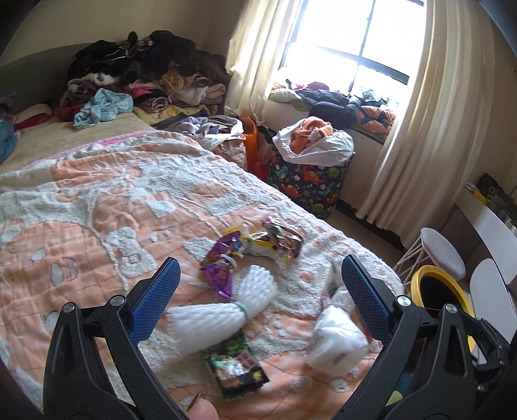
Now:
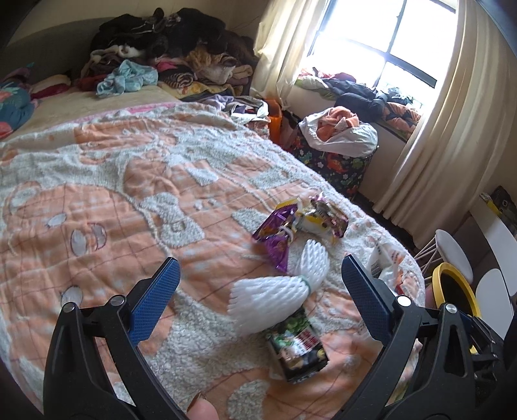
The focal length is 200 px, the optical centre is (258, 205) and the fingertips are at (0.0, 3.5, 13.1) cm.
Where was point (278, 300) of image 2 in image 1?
[207, 325]
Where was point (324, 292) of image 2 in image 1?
[274, 314]
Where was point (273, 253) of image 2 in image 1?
[215, 280]
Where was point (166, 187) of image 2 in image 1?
[127, 222]
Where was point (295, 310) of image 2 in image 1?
[230, 334]
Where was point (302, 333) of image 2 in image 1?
[241, 355]
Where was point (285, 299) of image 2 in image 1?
[215, 325]
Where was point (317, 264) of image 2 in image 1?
[257, 290]
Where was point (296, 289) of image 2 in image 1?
[227, 315]
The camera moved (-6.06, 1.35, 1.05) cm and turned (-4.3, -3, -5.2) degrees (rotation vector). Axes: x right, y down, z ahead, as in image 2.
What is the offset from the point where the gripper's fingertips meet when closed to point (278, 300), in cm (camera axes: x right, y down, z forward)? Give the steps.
Match in image 1: (207, 325)
Lens distortion: too large to triangulate
Depth ≈ 14.4 cm
Right of the camera ≈ 1.6 cm
Down from the camera ≈ 7.4 cm
Offset = (right, down, depth) - fingertips = (1.6, 7.4, 14.4) - (0.0, 3.5, 13.1) = (1.6, 3.9, 1.3) cm
Between the fingers? no
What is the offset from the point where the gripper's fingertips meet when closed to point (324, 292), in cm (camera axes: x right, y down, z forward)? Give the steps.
Match in image 1: (274, 314)
Lens distortion: too large to triangulate
Depth ≈ 21.5 cm
Right of the camera ≈ 8.0 cm
Down from the camera ≈ 10.5 cm
Offset = (right, down, depth) - fingertips = (8.0, 10.5, 21.5) - (0.0, 3.5, 13.1) = (8.0, 7.0, 8.4) cm
Between the fingers? no
